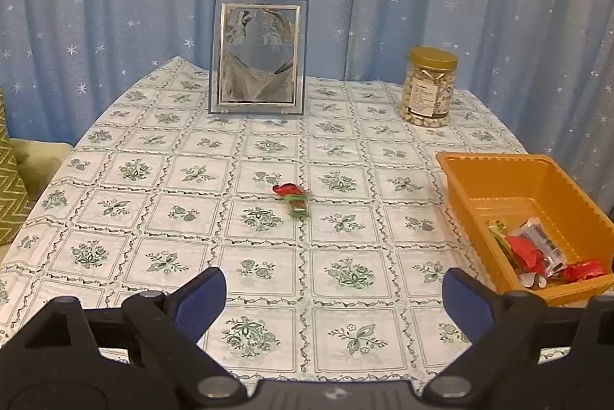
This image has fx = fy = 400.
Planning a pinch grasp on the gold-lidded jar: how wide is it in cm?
9.5
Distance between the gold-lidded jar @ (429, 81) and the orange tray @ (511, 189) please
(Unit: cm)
26.3
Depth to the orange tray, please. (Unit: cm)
57.2
